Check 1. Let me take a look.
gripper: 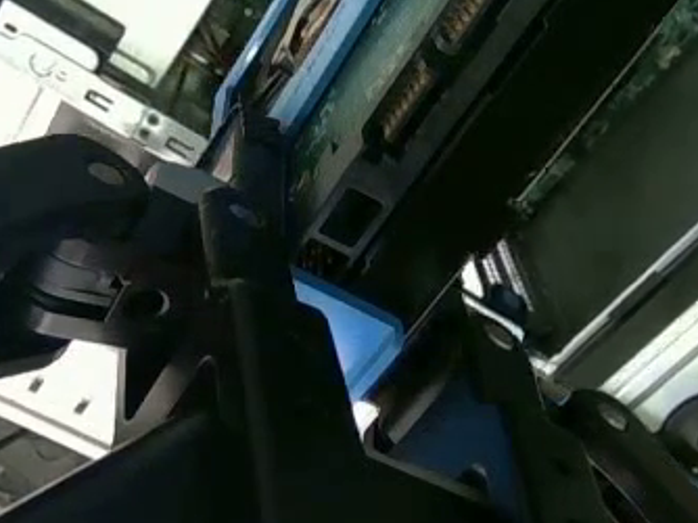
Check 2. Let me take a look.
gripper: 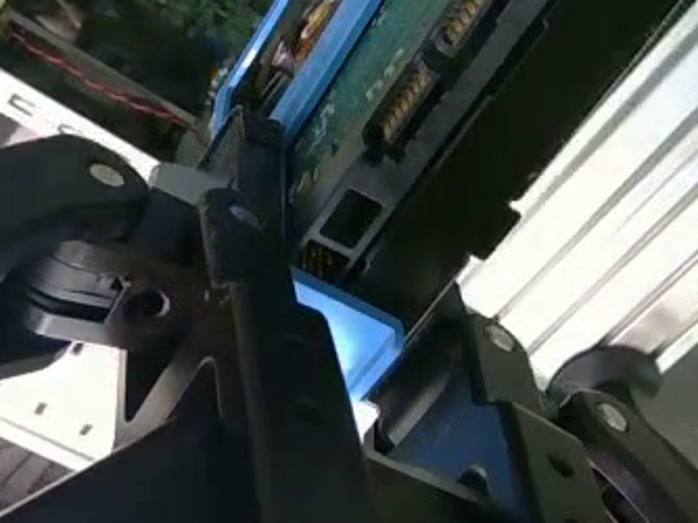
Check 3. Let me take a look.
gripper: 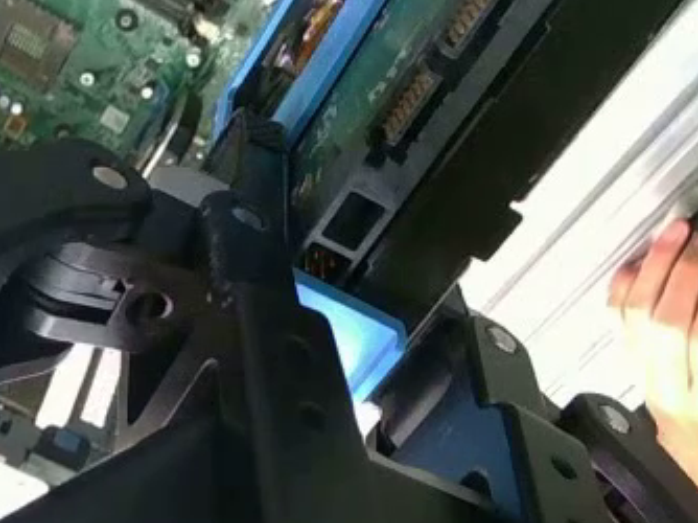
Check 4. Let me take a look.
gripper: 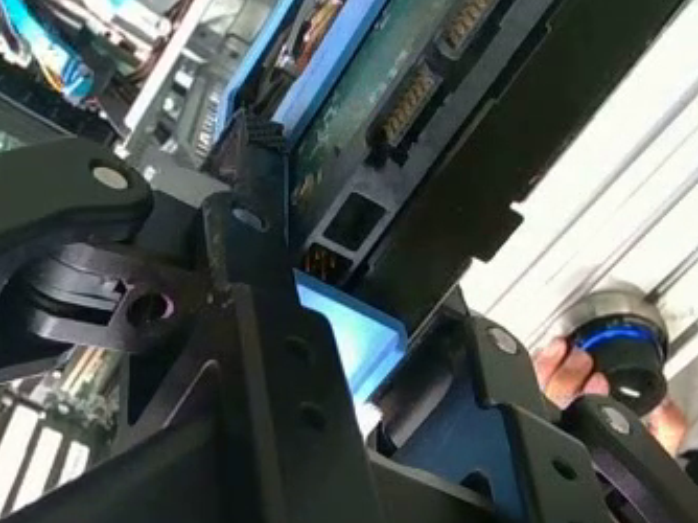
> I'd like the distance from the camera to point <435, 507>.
about 0.090 m
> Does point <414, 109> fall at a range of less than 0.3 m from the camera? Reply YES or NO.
YES
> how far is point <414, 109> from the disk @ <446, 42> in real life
about 0.010 m
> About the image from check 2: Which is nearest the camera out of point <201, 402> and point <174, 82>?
point <201, 402>
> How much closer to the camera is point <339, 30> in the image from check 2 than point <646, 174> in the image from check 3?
0.345 m
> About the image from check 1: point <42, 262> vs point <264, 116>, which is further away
point <264, 116>
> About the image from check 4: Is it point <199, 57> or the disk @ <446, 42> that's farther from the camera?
point <199, 57>
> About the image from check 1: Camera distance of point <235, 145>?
about 0.145 m
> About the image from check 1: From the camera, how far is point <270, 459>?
about 0.074 m
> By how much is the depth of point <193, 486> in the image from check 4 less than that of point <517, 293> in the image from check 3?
0.457 m
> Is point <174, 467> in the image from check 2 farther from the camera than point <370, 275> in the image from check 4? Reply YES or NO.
NO
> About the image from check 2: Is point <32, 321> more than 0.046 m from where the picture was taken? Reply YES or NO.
YES
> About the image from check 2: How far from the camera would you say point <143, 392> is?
about 0.104 m
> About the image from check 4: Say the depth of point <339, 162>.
about 0.128 m
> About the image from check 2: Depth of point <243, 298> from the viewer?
about 0.094 m
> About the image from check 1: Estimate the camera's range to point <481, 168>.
about 0.124 m
